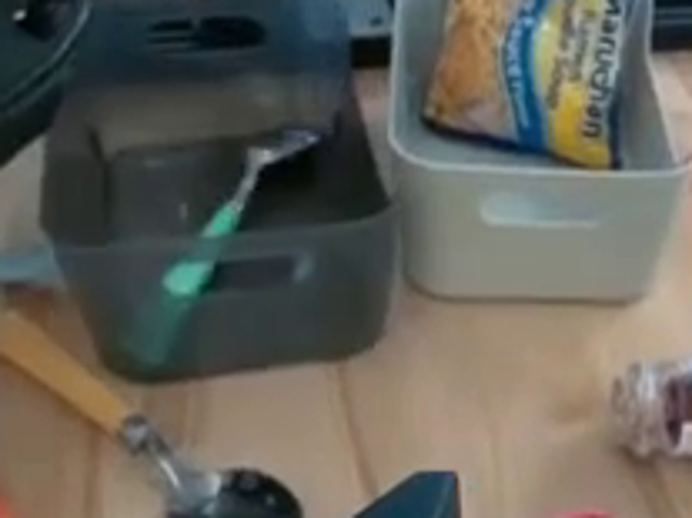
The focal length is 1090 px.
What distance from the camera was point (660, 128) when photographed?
51.9cm

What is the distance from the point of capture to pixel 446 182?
1.556ft

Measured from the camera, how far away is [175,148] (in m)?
0.625

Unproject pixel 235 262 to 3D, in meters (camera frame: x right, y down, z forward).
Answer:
(-0.042, 0.002, 0.462)

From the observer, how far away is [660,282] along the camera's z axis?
0.529m

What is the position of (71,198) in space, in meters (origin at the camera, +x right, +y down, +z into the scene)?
(-0.118, -0.026, 0.527)

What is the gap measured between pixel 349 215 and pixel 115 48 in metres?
0.154

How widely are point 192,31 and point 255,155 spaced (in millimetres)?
76

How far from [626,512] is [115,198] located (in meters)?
0.309

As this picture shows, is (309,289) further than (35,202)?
No

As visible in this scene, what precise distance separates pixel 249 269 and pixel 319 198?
0.129m

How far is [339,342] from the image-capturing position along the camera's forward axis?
0.493m

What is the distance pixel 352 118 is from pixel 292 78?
4.2cm

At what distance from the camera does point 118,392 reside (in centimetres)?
48.6

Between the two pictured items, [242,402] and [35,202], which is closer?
[242,402]

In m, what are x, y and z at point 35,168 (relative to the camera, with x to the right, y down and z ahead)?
(-0.155, -0.045, 0.612)

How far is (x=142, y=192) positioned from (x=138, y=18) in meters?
0.092

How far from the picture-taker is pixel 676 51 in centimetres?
70.2

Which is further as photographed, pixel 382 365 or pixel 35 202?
pixel 35 202

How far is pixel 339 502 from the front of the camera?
0.435m

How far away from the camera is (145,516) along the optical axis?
435mm
